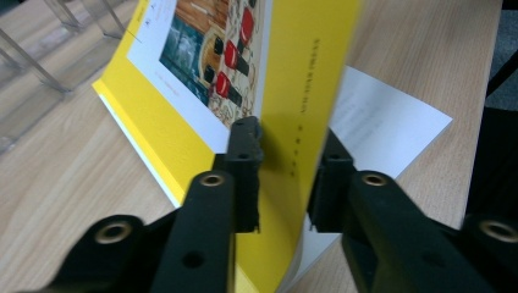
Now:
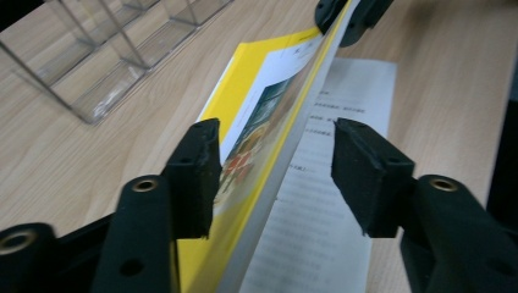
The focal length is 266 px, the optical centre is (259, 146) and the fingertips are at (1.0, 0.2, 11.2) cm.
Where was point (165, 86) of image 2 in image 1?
[85, 110]
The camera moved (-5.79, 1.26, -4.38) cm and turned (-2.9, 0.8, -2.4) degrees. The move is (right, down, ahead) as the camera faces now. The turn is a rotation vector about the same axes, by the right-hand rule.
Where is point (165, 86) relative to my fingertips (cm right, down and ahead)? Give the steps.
Same point in image 1: (85, 110)
Lens distortion: small
Without the rotation = (85, 110) rotated by (2.9, -0.8, 2.4) degrees = (80, 88)
Disparity in x = 80 - 165 = -85 px
Pixels from centre = 80 - 259 = -179 px
Depth = (focal length * move right - pixels from centre * move ahead) / disparity = (266 * (-5.79) - (-179) * (-4.38)) / (-85) = (-1540.14 - 784.02) / (-85) = -2324.16 / (-85) = 27.3 cm
Right of the camera ~ -9.7 cm
Down from the camera ~ -6.3 cm
From the fingertips = (right, down, depth) - fingertips = (-9.7, -6.3, 27.3) - (1.0, 0.2, 11.2) = (-10.7, -6.5, 16.1) cm
Would closing now pinch that exact spot? no
